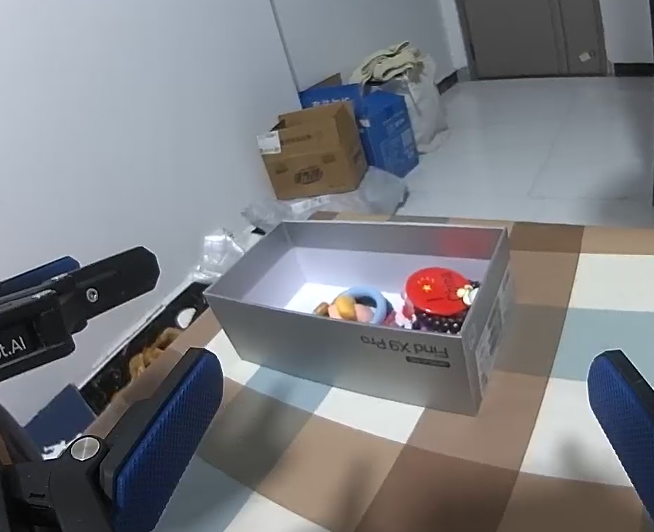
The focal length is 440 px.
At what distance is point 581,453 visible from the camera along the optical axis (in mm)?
174

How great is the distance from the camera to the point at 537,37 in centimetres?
199.8

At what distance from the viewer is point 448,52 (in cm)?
230.8

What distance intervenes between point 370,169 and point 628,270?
1.149 meters

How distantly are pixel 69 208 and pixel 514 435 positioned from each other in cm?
101.4

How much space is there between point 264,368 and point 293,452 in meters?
0.080

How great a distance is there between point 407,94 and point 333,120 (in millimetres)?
468

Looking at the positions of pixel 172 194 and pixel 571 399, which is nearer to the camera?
pixel 571 399

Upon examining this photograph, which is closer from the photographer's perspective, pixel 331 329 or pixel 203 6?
pixel 331 329

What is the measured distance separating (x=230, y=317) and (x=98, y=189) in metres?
0.853

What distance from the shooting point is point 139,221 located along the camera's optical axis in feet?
3.465

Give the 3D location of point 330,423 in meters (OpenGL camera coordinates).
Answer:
(0.000, -0.093, -0.249)

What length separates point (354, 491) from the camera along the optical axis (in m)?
0.206

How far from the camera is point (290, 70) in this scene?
1385 millimetres

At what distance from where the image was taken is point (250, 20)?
120.6 centimetres

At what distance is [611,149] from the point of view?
4.028 feet

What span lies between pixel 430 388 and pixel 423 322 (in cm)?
4.6

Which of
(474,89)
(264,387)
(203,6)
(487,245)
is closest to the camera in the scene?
(487,245)

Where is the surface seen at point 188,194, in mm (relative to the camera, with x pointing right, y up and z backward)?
(-386, 188, -1157)

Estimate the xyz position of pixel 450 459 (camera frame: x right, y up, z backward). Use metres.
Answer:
(0.059, -0.100, -0.203)

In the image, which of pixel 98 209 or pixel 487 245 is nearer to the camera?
pixel 487 245

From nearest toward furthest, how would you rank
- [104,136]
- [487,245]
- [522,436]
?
[522,436] < [487,245] < [104,136]

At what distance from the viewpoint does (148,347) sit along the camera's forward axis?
1.042 m
